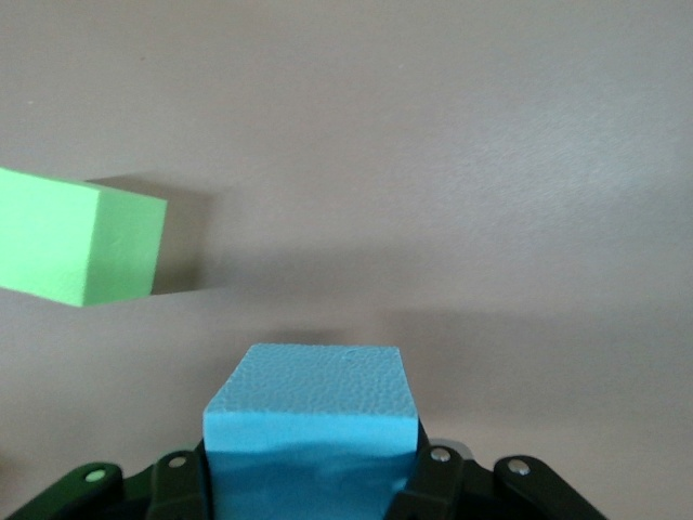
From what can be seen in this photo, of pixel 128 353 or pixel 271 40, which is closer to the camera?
pixel 271 40

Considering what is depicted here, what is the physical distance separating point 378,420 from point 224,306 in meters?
0.164

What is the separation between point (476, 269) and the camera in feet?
0.765

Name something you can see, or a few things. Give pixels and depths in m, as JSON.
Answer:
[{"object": "light blue block", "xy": [309, 424], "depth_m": 0.115}, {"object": "green block", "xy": [76, 249], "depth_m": 0.201}]

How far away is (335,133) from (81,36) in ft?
0.551

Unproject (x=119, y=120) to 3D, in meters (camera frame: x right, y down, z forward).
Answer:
(-0.140, -0.086, 0.254)

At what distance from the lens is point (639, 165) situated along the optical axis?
8.60 inches

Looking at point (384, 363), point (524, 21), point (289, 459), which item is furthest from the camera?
point (524, 21)

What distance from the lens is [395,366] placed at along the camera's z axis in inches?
5.88

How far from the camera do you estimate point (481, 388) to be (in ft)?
0.781

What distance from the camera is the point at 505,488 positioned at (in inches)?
3.98

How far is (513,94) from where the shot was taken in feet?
0.734

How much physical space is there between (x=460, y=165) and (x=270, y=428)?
0.173m

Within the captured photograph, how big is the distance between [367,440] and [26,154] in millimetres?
283

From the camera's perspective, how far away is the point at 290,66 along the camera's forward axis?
238mm

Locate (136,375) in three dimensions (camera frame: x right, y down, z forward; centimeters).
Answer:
(-13.6, 7.3, 26.6)

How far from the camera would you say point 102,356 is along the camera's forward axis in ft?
0.880

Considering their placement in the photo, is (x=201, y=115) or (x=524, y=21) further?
(x=201, y=115)
